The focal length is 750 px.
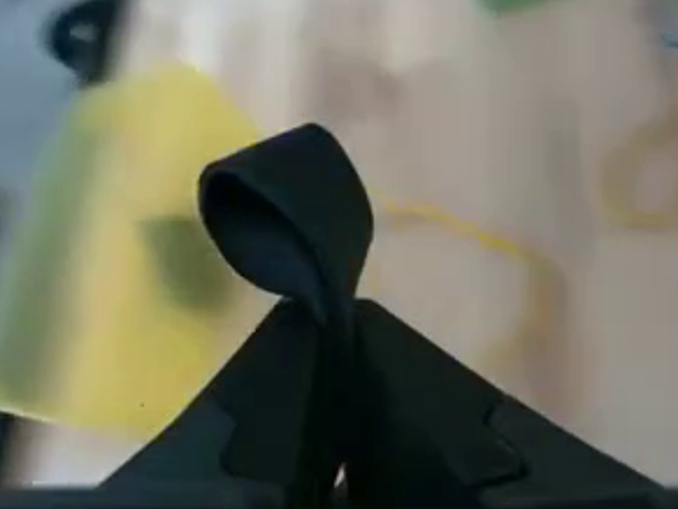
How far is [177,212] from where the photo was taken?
13.70 inches

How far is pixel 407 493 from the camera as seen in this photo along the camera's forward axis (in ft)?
0.25

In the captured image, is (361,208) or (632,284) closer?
(361,208)

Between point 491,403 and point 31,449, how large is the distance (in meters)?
0.43

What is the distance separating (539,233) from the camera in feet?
0.92

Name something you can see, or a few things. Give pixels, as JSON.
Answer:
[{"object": "black band", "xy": [291, 217]}]

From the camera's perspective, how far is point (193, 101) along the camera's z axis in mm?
360

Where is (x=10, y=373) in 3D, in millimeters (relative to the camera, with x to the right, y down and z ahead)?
(-180, 65, 400)

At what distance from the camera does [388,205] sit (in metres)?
0.33

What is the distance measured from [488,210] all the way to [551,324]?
0.05m

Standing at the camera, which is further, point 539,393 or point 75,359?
point 75,359

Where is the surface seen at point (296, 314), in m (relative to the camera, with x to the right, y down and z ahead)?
(-0.006, 0.008, 0.100)

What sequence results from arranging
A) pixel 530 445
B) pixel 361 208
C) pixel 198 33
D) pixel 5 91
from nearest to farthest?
pixel 530 445
pixel 361 208
pixel 198 33
pixel 5 91

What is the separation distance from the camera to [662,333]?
9.45 inches

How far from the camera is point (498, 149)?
306mm

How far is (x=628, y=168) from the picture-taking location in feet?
0.88

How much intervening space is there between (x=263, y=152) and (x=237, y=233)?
1.2 centimetres

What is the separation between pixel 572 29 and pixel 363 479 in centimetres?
25.8
